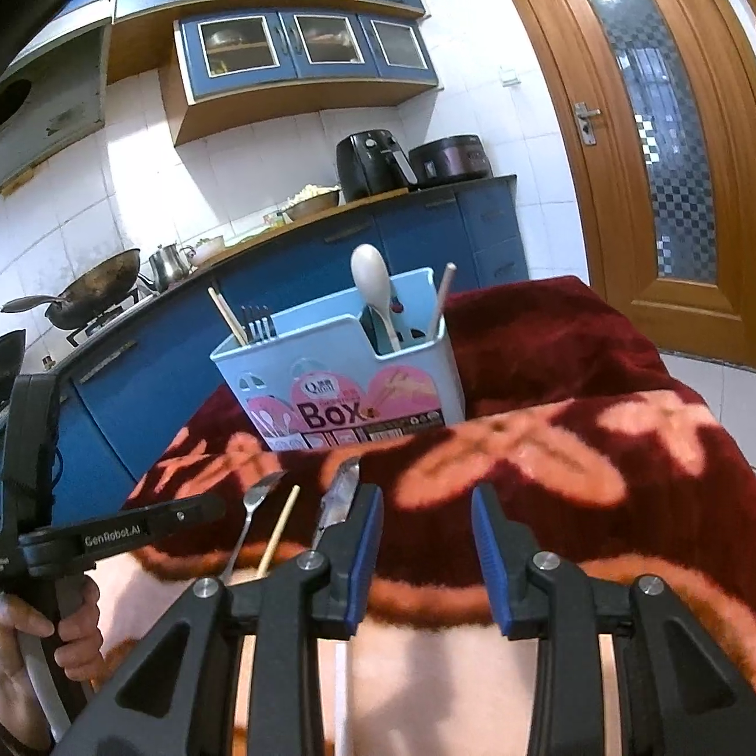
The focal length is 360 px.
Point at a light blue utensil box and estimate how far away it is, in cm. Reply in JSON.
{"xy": [312, 387], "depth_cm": 25.6}
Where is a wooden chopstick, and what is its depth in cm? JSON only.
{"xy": [221, 305], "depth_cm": 28.6}
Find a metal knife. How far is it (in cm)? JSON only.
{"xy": [338, 499], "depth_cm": 22.7}
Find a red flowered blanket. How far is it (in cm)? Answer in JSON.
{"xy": [596, 450], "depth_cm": 19.9}
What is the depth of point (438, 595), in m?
0.154
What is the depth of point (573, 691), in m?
0.041
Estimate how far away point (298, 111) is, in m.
1.003
